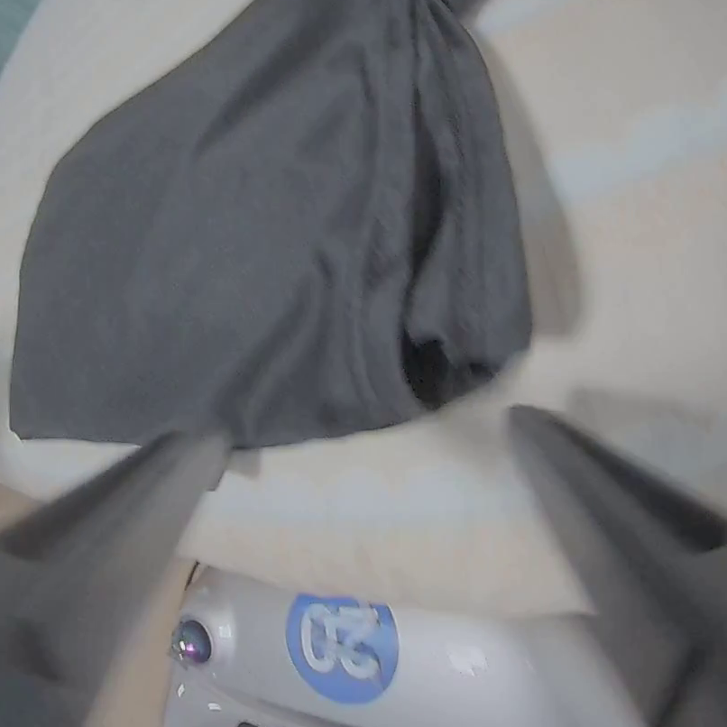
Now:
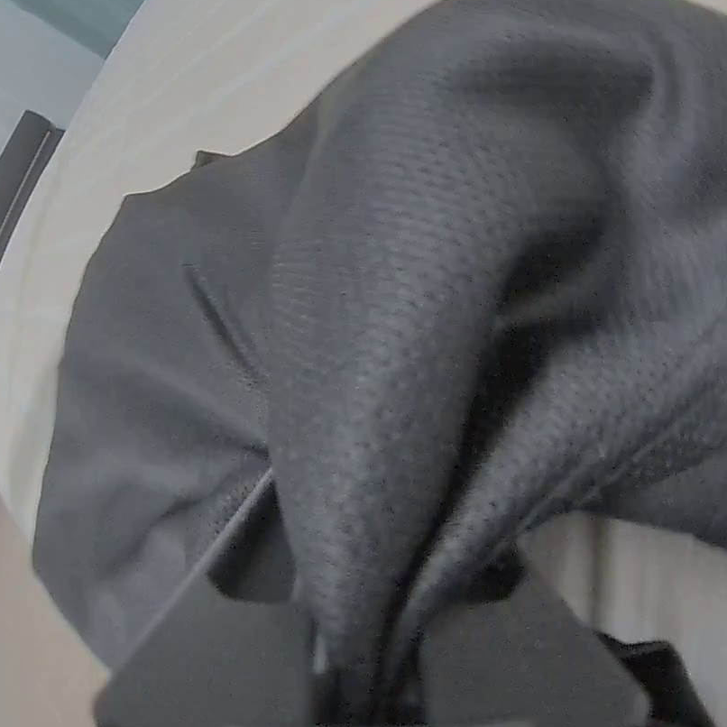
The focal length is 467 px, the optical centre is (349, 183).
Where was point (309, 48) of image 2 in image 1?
[187, 33]
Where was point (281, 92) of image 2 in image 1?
[170, 65]
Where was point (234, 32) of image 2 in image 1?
[130, 31]
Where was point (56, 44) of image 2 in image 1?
out of view
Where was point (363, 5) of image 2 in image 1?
[221, 1]
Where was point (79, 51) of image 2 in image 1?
out of view
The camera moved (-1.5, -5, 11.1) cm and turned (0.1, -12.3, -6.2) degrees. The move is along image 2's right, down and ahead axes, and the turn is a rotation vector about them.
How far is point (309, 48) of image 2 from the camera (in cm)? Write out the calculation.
Match in image 1: (187, 33)
Lens distortion: too large to triangulate
Estimated depth ≈ 23.5 cm
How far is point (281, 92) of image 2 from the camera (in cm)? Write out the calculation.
Match in image 1: (170, 65)
Lens distortion: too large to triangulate
Estimated depth ≈ 23.2 cm
